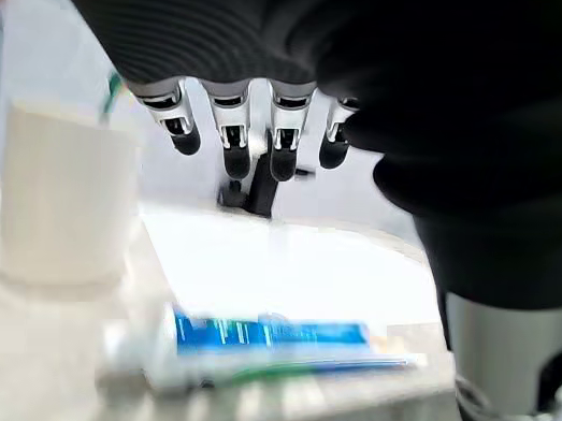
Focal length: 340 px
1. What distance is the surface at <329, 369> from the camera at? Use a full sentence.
The range from the camera to the surface at <329, 369> is 203mm.
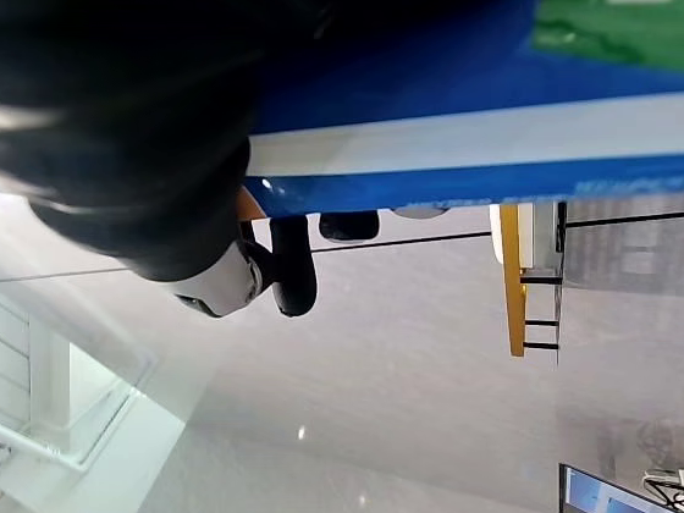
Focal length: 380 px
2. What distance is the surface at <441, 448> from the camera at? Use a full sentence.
The range from the camera to the surface at <441, 448> is 1030mm.
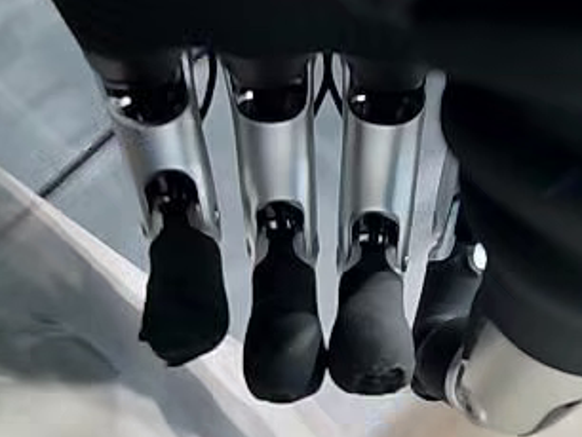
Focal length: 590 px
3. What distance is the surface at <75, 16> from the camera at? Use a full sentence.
The range from the camera to the surface at <75, 16> is 81mm.
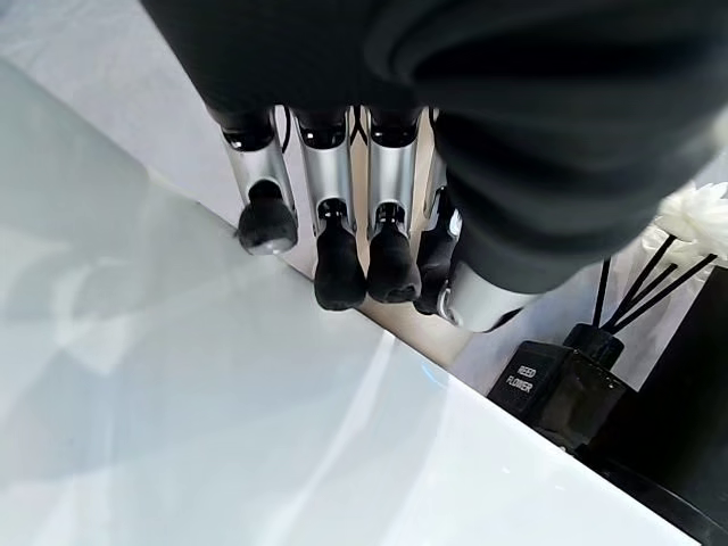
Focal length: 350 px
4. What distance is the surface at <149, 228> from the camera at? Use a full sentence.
The range from the camera to the surface at <149, 228> is 138mm.
